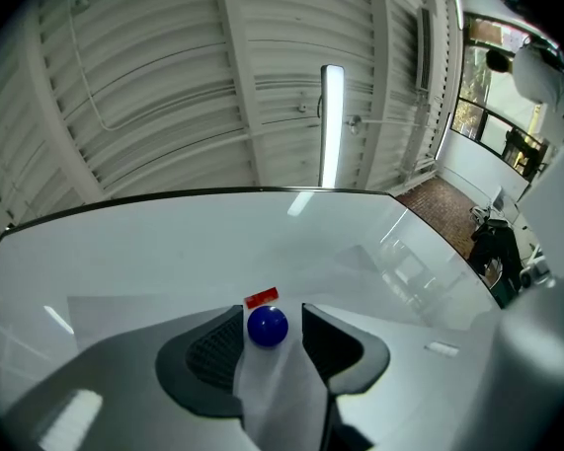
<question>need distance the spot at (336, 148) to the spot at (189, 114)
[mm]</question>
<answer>1297</answer>
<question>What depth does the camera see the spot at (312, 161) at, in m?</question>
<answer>1.776</answer>
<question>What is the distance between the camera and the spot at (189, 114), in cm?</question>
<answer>90.6</answer>
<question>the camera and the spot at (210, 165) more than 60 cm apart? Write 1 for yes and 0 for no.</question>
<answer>1</answer>
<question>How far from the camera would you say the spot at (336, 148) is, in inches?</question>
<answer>50.3</answer>
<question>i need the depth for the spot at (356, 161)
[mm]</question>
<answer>2154</answer>
